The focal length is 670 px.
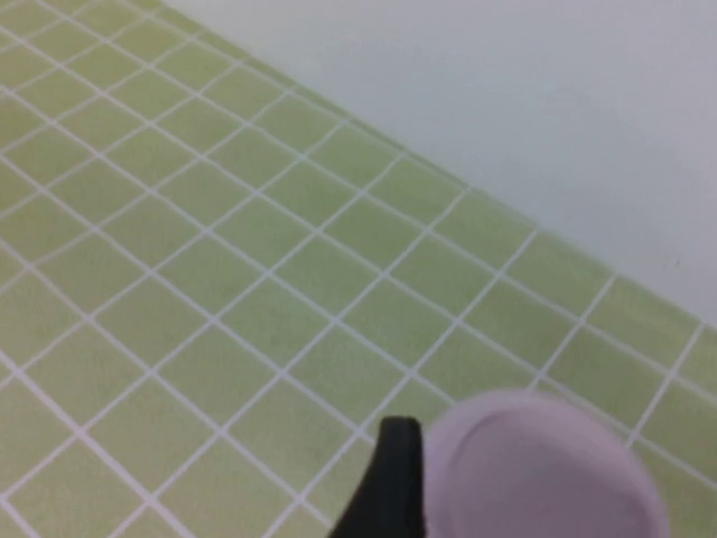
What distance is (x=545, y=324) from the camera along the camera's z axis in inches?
14.68

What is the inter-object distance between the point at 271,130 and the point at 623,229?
242 mm

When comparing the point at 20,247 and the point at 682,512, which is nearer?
the point at 682,512

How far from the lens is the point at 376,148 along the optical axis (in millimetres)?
466

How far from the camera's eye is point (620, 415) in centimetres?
33.9

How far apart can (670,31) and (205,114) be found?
1.016ft

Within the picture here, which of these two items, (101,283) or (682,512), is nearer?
(682,512)

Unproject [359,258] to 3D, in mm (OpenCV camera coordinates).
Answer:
(5, -12, 404)

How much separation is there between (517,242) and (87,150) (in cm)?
28.6

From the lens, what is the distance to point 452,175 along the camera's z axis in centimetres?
44.8

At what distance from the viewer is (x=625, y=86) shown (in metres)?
0.323

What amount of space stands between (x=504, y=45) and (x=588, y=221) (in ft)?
0.362

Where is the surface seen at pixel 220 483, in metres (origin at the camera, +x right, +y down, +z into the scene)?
(-0.060, 0.096, 0.316)

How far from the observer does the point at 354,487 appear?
31.5cm

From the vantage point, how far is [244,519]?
0.305 metres

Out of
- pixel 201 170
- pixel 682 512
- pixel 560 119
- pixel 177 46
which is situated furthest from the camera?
pixel 177 46

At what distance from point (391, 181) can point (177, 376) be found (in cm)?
18.9

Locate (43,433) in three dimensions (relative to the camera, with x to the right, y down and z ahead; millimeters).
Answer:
(-148, 75, 330)

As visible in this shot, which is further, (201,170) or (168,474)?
(201,170)

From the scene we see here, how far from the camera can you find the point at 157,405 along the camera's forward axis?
34.1cm

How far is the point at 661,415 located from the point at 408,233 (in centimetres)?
17.1

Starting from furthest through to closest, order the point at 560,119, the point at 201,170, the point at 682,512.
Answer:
the point at 201,170 > the point at 560,119 > the point at 682,512

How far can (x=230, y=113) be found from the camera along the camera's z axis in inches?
19.20
